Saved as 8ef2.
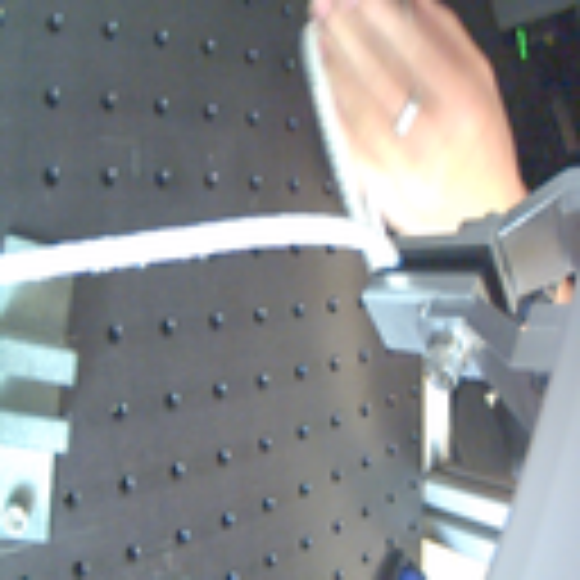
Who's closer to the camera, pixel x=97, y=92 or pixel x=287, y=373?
pixel x=97, y=92

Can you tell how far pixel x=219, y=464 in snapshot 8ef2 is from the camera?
~22.5 cm

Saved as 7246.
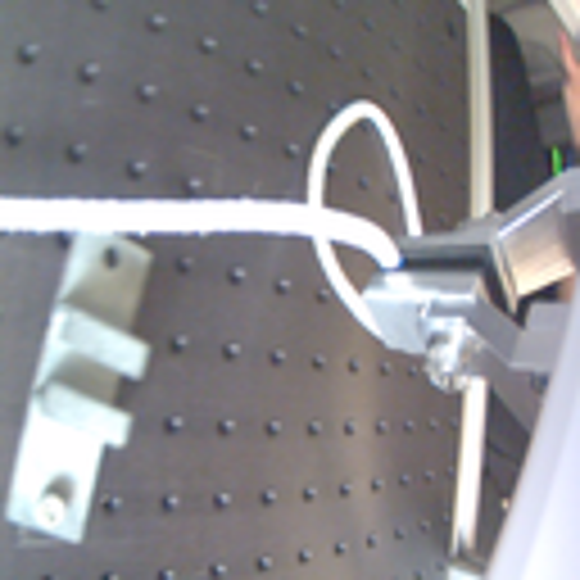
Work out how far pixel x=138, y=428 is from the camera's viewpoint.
~18.0 cm

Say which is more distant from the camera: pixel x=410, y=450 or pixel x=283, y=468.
pixel x=410, y=450

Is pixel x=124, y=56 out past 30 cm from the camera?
no

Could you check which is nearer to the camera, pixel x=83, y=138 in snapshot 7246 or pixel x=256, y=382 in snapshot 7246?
pixel x=83, y=138 in snapshot 7246

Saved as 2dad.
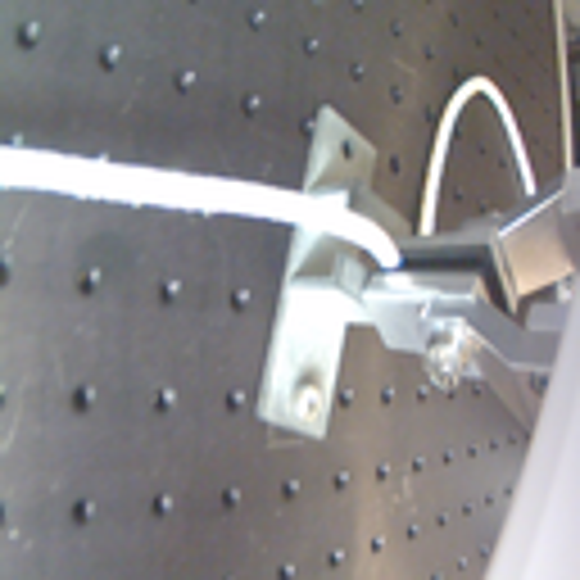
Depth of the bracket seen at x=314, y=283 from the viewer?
~15.5 cm

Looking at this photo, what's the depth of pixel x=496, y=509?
~25.9 cm

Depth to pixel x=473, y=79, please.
~24.3 cm

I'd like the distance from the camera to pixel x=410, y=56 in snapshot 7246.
~28.8 cm

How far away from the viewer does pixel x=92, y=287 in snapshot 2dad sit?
~12.6 cm

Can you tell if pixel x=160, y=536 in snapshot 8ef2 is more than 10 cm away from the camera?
yes

